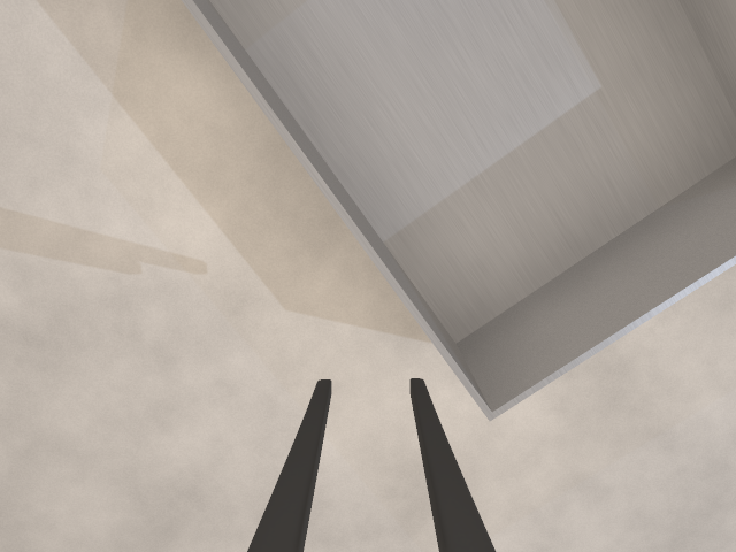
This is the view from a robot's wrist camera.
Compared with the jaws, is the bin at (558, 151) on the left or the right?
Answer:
To grasp the bin, the jaws have to slide right.
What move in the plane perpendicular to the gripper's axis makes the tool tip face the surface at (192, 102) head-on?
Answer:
The horizontal and vertical correction to target the surface at (192, 102) is 7.6 centimeters left and 9.7 centimeters up.
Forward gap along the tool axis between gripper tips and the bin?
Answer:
Ignoring sideways offset, the bin is ahead of the fingertips along the approach axis by 7.0 centimeters.
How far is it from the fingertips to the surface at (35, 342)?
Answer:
The distance separating the surface at (35, 342) from the fingertips is 17.8 centimeters.
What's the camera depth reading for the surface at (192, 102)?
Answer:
The surface at (192, 102) has a depth from the camera of 18.3 centimeters.
